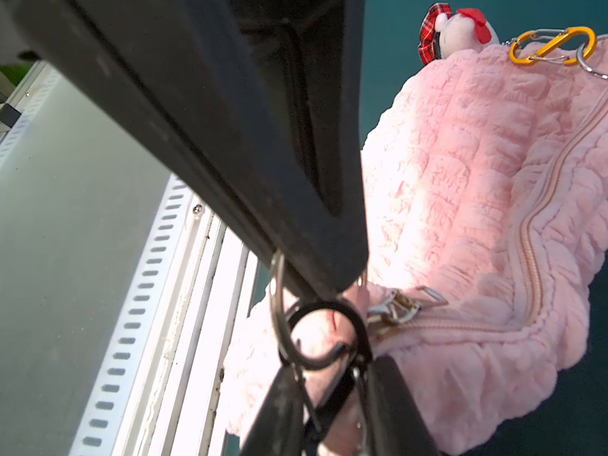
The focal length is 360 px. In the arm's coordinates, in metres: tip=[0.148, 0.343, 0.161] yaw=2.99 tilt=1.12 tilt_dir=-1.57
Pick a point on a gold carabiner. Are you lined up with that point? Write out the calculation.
Gold carabiner: at (529, 61)
Going straight down, the gripper lands at: (340, 395)
Offset right in the picture ≈ 0.103 m
Offset up in the picture ≈ 0.166 m
Picture right, in the arm's axes = (cos(yaw), sin(yaw)) = (cos(2.99), sin(2.99)) = (-0.989, 0.151)
Picture up, in the arm's axes = (-sin(yaw), cos(yaw)) = (-0.151, -0.989)
Move = offset right × picture right + offset up × picture up = 0.103 × (-0.989, 0.151) + 0.166 × (-0.151, -0.989) = (-0.127, -0.149) m
Goal = tip + move = (0.148, 0.343) + (-0.127, -0.149) = (0.021, 0.194) m
Length of the move = √((-0.127)² + (-0.149)²) = 0.196 m
Lined up (within 0.02 m)? 0.196 ≥ 0.02, so no
